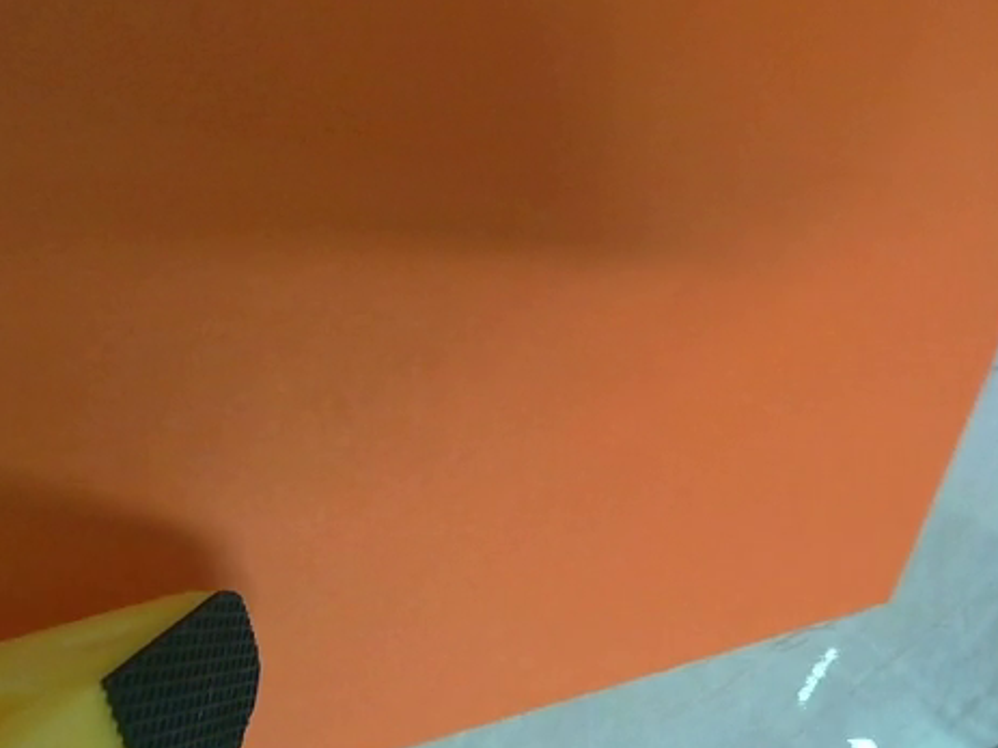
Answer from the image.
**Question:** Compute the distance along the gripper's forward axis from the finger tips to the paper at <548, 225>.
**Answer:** 3.0 cm

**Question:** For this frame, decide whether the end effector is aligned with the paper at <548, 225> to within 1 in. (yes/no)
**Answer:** no

